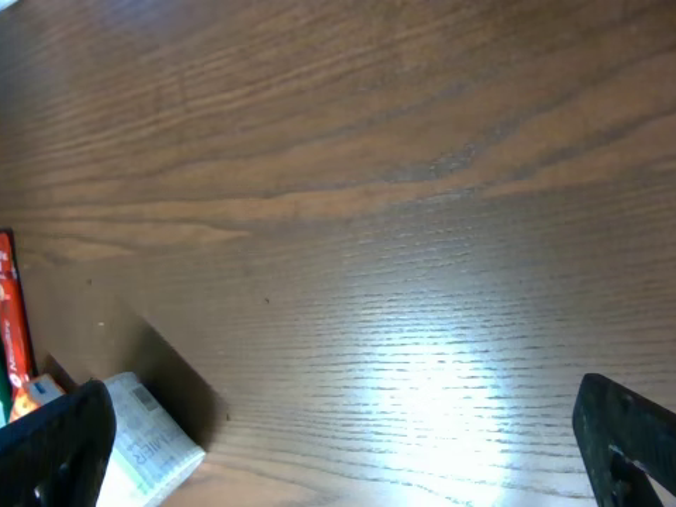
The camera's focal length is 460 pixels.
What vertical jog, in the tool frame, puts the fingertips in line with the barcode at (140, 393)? down 15.7 centimeters
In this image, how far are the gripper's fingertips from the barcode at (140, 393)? 27.8 centimeters
